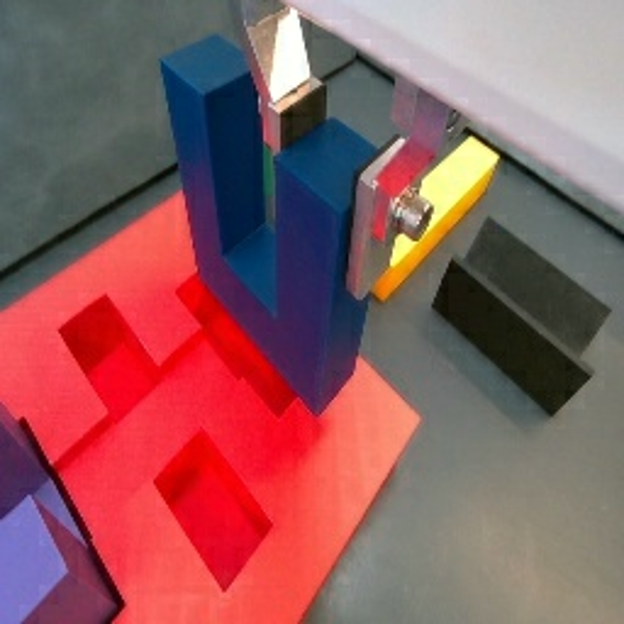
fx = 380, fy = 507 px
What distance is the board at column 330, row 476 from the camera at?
It's 21.6 cm away.
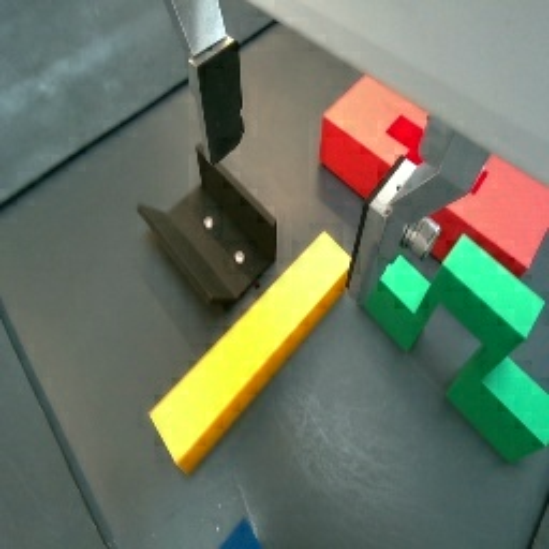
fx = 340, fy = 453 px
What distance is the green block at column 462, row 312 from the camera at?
It's 24.1 cm away.
